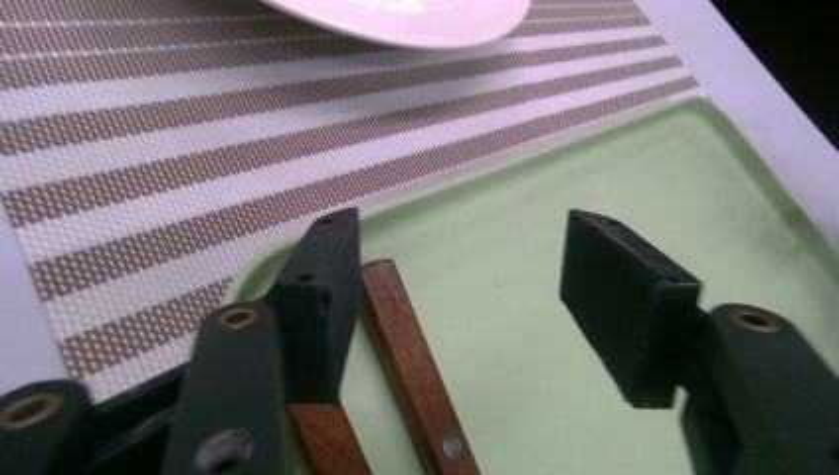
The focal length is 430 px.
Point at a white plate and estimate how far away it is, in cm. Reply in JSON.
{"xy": [408, 24], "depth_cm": 17.7}
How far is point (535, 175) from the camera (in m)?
0.21
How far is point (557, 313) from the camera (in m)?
0.18
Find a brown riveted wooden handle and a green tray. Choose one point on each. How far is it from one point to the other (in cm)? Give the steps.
Brown riveted wooden handle: pixel (392, 321), depth ~ 13.6 cm
Green tray: pixel (667, 173), depth ~ 27.2 cm
Gap in the image plane ~ 18.0 cm
Depth gap = 27.2 - 13.6 = 13.6 cm
Straight-line distance = sqrt(gap in the image plane**2 + depth gap**2) = sqrt(18.0**2 + 13.6**2) = 22.6 cm
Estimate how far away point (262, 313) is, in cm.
6.8
